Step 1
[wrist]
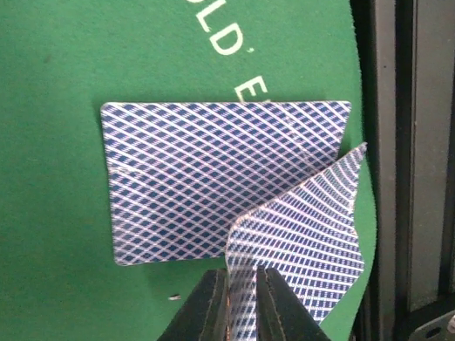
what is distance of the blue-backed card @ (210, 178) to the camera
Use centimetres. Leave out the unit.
12
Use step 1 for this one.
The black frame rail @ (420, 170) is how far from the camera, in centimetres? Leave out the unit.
16
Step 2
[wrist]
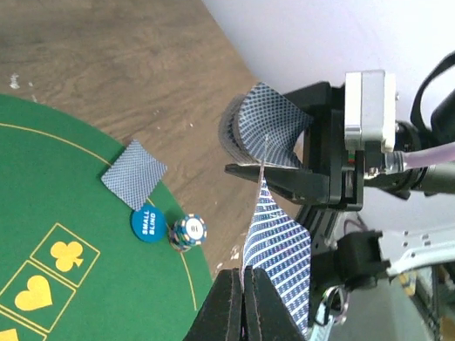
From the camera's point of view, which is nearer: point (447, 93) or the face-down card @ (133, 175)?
face-down card @ (133, 175)
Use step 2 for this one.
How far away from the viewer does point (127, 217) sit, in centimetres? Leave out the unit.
42
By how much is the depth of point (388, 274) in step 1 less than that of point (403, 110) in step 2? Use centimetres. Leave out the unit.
53
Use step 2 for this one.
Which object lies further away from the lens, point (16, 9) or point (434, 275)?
point (434, 275)
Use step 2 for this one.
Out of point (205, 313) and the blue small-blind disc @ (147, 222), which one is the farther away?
blue small-blind disc @ (147, 222)
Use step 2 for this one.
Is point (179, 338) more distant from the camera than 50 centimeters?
No
